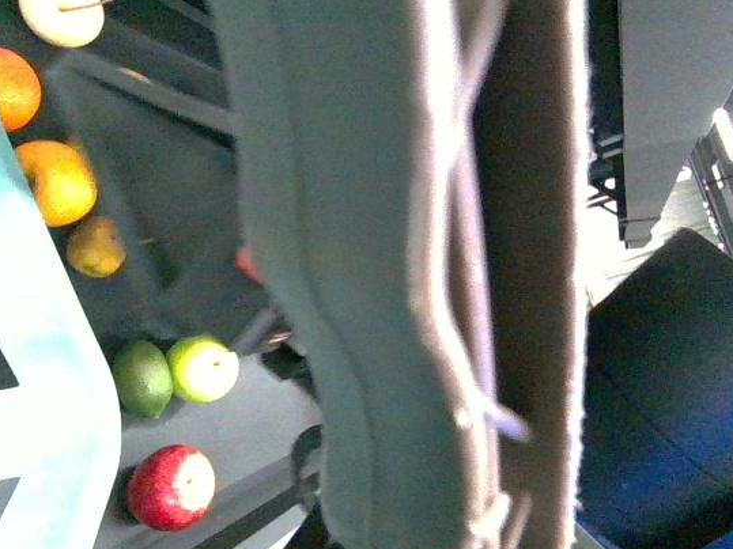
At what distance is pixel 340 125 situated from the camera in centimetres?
5.1

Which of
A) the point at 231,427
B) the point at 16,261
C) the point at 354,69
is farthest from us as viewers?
the point at 231,427

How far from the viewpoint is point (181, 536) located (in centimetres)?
55.2

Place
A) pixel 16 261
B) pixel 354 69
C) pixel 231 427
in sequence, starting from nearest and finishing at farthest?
pixel 354 69, pixel 16 261, pixel 231 427

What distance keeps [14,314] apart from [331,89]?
0.676 feet

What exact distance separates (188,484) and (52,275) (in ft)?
1.23

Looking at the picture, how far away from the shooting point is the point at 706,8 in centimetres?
36.7

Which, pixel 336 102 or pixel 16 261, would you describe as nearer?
pixel 336 102

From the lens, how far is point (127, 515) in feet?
1.68

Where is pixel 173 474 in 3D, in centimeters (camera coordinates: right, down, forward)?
(-18.2, 18.9, 50.5)

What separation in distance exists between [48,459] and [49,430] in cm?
1.2

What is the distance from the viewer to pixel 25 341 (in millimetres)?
209

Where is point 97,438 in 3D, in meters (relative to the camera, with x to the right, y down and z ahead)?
(-0.106, 0.065, 0.211)

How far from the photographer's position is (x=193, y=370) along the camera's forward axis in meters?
0.57

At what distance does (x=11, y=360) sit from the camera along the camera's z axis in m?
0.21

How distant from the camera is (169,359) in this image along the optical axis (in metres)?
0.58

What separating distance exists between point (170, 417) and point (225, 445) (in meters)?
0.09

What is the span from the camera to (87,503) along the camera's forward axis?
197 millimetres

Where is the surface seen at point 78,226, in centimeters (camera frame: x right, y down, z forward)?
(-28.8, -4.8, 53.8)

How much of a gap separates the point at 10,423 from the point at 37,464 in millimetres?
23

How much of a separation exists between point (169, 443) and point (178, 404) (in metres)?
0.04

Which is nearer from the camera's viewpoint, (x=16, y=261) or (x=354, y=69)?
(x=354, y=69)
